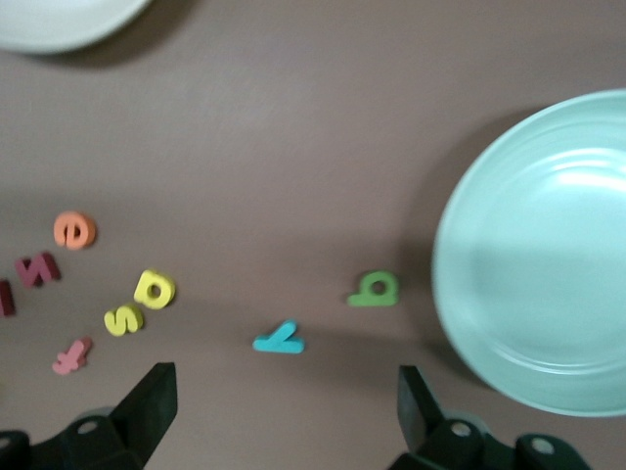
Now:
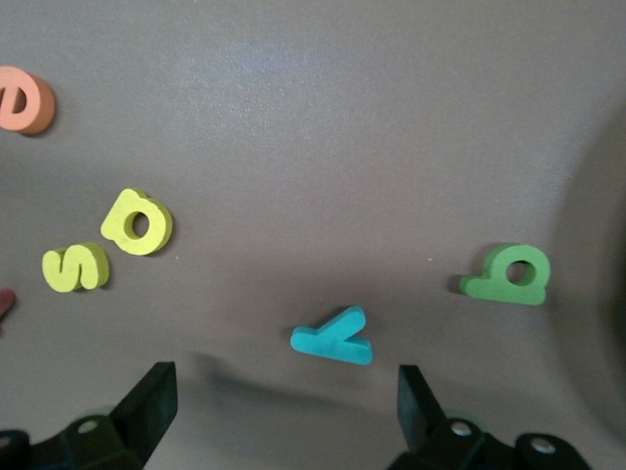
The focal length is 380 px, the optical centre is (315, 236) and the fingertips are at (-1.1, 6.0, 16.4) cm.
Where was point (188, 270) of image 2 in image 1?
[188, 312]
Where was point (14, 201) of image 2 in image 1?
[82, 287]
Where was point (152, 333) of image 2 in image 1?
[173, 352]
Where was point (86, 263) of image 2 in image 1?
[129, 317]
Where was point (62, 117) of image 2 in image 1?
[101, 234]
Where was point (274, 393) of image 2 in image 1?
[249, 377]
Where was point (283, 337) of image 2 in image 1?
[249, 344]
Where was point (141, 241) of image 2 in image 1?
[158, 300]
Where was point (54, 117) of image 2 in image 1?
[96, 235]
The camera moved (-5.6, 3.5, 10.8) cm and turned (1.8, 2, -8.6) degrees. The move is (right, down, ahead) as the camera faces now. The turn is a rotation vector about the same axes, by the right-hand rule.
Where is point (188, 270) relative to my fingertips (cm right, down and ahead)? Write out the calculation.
Same point in image 1: (188, 312)
Lens distortion: small
With the camera's turn undone = (188, 312) rotated by (-1.8, -2, 8.6) degrees = (161, 304)
Shift in y = 304 - 270 = 34 px
Pixels from centre = 304 - 236 = 68 px
Depth = (focal length * move down - pixels from centre * move ahead) / shift = (380 * 3.5 - 68 * 10.8) / 34 = (1330 - 734.4) / 34 = 595.6 / 34 = 17.5 cm
Right of the camera = (x - centre x) * depth / focal length = (188 - 315) * 17.5 / 380 = -5.8 cm
Down from the camera = (y - centre y) * depth / focal length = (270 - 236) * 17.5 / 380 = 1.6 cm
From the fingertips = (right, down, depth) - fingertips = (-5.8, 1.6, 17.5) - (-1.1, 6.0, 16.4) = (-4.7, -4.4, 1.1) cm
Is that point where the fingertips would close? no
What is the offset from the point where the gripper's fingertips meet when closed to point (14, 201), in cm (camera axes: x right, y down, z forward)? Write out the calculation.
Same point in image 1: (82, 287)
Lens distortion: small
With the camera's turn undone = (82, 287) rotated by (-1.8, -2, 8.6) degrees = (56, 263)
Shift in y = 263 - 201 = 62 px
Pixels from centre = 263 - 236 = 27 px
Depth = (focal length * move down - pixels from centre * move ahead) / shift = (380 * 3.5 - 27 * 10.8) / 62 = (1330 - 291.6) / 62 = 1038.4 / 62 = 16.7 cm
Right of the camera: about -13.4 cm
Down from the camera: about -1.6 cm
From the fingertips = (right, down, depth) - fingertips = (-13.4, -1.6, 16.7) - (-1.1, 6.0, 16.4) = (-12.3, -7.6, 0.3) cm
Is that point where the fingertips would close? no
